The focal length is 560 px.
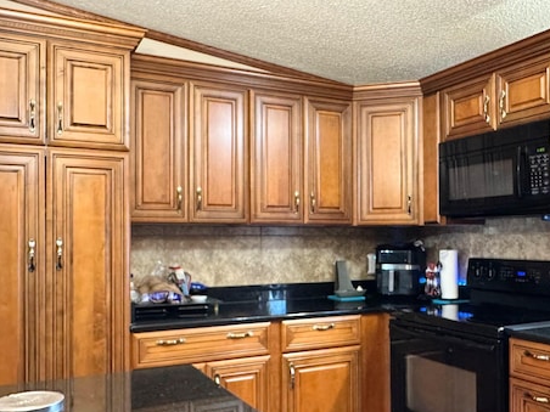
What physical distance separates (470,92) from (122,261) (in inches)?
78.8

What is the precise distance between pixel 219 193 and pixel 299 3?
1.09 m

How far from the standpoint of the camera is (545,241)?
2.86 meters

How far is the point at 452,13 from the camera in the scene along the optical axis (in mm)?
2541

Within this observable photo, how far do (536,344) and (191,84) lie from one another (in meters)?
2.11

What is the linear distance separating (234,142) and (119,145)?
2.32 ft

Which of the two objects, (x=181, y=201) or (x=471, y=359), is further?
(x=181, y=201)

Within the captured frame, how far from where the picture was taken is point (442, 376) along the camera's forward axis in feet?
8.55

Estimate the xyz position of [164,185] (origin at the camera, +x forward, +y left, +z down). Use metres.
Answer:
(2.96, 0.57, -0.11)

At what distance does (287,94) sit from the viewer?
3.28 m

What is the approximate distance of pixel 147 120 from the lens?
2.94 meters

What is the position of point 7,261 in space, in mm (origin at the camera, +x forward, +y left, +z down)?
(2427, 1127, 238)

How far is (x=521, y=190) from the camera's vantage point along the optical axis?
260 cm

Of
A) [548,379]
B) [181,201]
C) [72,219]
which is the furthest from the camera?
[181,201]

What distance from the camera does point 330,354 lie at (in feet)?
9.89

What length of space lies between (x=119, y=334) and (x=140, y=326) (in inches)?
4.2

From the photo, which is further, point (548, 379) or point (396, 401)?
point (396, 401)

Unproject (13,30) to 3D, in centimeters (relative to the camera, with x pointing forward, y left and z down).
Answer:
(248, 112, -75)

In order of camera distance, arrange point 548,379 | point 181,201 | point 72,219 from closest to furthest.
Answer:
1. point 548,379
2. point 72,219
3. point 181,201

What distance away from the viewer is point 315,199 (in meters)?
3.33

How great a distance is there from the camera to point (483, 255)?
3257 millimetres

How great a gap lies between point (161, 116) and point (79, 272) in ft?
3.04

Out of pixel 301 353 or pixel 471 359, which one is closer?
pixel 471 359
